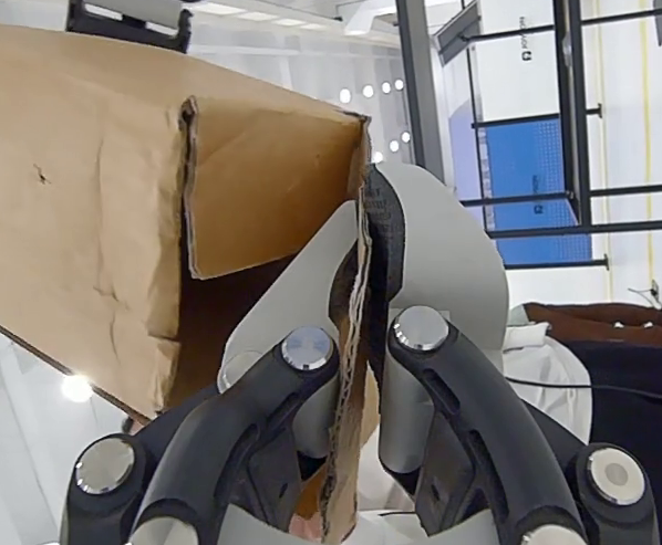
How far does the camera sit from the carton wall near (71,181)?
[A] 2.4 in
[B] 5.0 in
[B] 5.0 in
Find the depth of the point at (397,376).
[A] 3.6 in
[B] 7.4 in
[A] 3.6 in
Would you say the point at (420,301) sits under 2 in away from the camera?
[A] Yes
[B] No
[B] No
Let me know the depth of the point at (304,171).
[A] 2.9 in
[B] 1.7 in
[C] 5.0 in
[C] 5.0 in
Could you estimate how far the point at (349,240) is from the camera?
[A] 2.5 in
[B] 4.5 in
[C] 1.3 in
[D] 8.3 in
[B] 4.5 in
The point at (153,188) — depth?
[A] 4.5 in
[B] 8.5 in
[A] 4.5 in
Checking: how far is the point at (73,188) from my camera right now?
[A] 10.0 in
[B] 5.0 in
[B] 5.0 in
Checking: how far is the point at (326,188) from my camera right now?
[A] 12.6 in
[B] 3.3 in
[C] 8.1 in
[D] 5.2 in
[D] 5.2 in
